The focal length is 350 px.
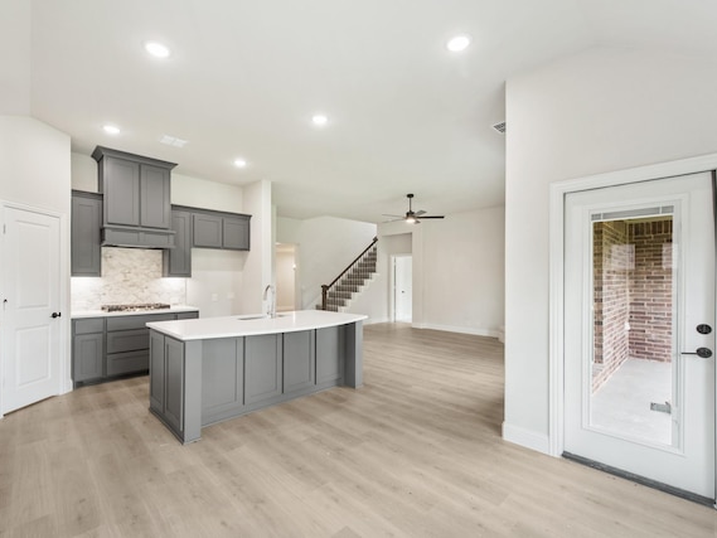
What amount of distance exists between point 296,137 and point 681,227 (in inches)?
144

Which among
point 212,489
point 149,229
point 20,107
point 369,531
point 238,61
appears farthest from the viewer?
point 149,229

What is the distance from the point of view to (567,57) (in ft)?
8.79

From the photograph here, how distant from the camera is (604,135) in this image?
2.53 m

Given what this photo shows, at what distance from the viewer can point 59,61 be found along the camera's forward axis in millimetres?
2708

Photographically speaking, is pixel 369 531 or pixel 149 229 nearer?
pixel 369 531

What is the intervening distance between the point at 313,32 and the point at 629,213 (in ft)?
8.35

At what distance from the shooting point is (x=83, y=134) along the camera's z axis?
4.05m

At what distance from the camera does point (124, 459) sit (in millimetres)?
2624

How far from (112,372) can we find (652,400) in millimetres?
5582

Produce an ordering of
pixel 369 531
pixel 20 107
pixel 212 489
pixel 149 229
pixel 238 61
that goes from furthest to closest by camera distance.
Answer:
pixel 149 229 > pixel 20 107 > pixel 238 61 > pixel 212 489 > pixel 369 531

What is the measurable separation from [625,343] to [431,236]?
22.6 ft

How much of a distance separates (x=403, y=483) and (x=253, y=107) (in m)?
3.52

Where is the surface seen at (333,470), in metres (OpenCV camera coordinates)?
(-0.18, 1.45, 2.52)

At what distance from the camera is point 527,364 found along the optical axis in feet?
9.45

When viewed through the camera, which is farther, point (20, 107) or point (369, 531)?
point (20, 107)

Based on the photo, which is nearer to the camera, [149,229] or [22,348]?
[22,348]

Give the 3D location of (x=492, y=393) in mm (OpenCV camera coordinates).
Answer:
(1576, 1476, 4194)

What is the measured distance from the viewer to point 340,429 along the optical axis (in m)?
3.19

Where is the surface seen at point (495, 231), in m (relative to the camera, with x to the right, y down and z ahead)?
(3.18, -0.88, 8.24)

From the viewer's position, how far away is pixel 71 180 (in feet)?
14.6

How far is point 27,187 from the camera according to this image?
3671 mm

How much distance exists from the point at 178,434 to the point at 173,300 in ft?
10.2
